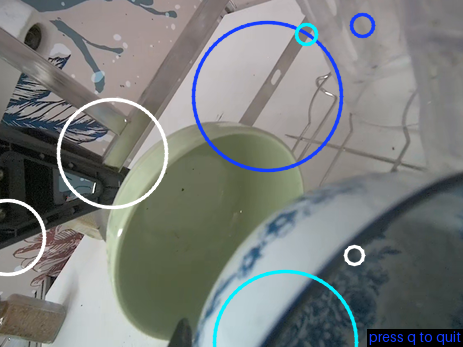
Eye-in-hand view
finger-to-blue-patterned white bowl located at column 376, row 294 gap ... 7.2 centimeters
